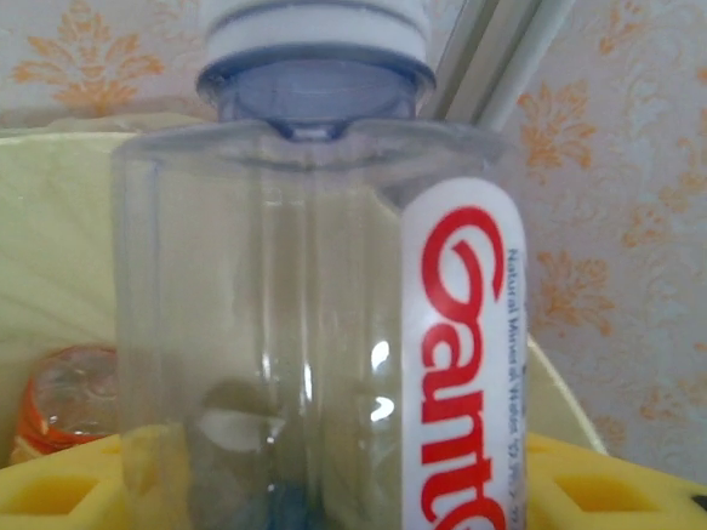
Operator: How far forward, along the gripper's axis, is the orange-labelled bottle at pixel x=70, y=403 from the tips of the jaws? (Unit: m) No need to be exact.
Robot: roughly 0.10 m
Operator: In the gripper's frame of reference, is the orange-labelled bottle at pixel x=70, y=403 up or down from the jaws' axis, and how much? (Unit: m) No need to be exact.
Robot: down 0.08 m
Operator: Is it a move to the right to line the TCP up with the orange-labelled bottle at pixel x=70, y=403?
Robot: no
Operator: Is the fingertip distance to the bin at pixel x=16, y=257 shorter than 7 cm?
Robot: no
